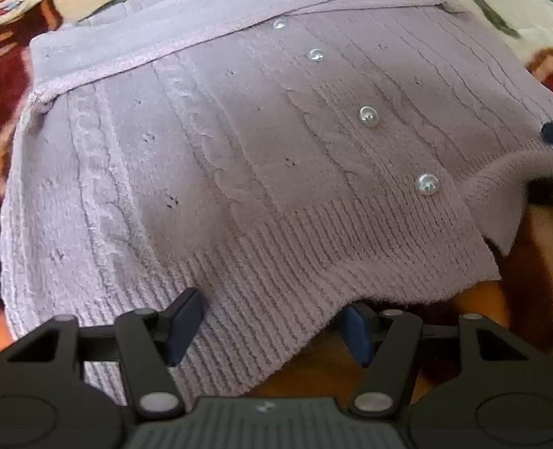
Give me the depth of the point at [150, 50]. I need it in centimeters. 26.2 cm
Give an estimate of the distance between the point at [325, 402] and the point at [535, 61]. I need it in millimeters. 425 mm
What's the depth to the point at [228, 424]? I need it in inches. 2.2 in
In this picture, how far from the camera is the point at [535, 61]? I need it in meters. 0.301 m
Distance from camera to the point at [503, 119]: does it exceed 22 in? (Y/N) N
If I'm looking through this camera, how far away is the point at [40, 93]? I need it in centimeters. 23.2 cm
